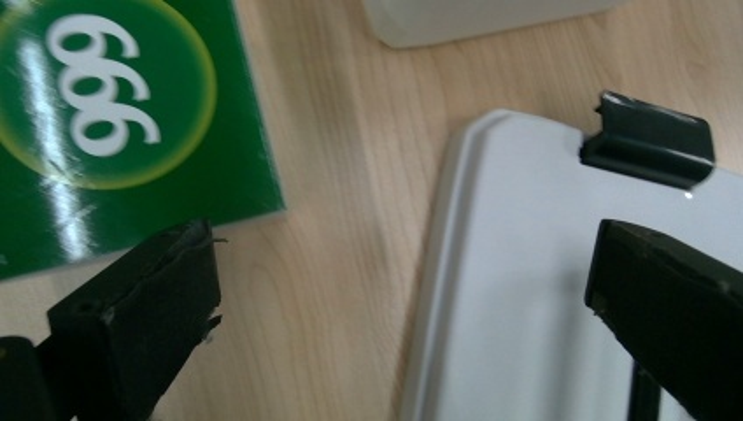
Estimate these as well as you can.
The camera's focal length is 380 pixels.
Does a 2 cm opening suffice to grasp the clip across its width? Nope
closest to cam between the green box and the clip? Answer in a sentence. Checking the green box against the clip, the one with less depth is the green box.
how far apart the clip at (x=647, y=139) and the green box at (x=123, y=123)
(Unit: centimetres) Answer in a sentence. The real-world distance between the clip and the green box is approximately 21.0 cm.
